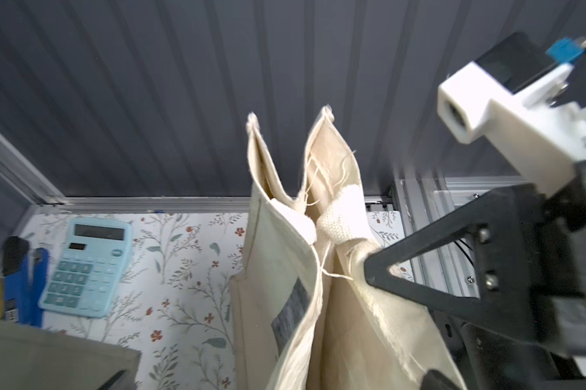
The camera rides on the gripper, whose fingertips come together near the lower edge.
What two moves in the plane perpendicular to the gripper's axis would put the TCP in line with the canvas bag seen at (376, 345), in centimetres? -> It's 6.4 cm right and 6.3 cm down.
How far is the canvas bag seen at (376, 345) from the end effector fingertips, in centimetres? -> 11.4 cm away.
